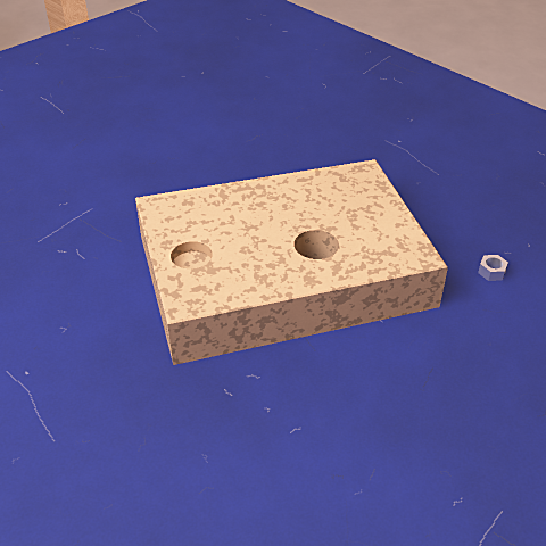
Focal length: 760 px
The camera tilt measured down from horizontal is 43 deg.
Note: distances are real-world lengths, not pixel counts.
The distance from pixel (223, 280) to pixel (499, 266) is 110 mm.
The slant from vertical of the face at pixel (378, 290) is 0 deg.
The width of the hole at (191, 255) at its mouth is 15 mm.
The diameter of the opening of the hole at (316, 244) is 16 mm.
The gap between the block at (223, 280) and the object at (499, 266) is 22 mm.
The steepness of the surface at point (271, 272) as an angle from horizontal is 0 deg.
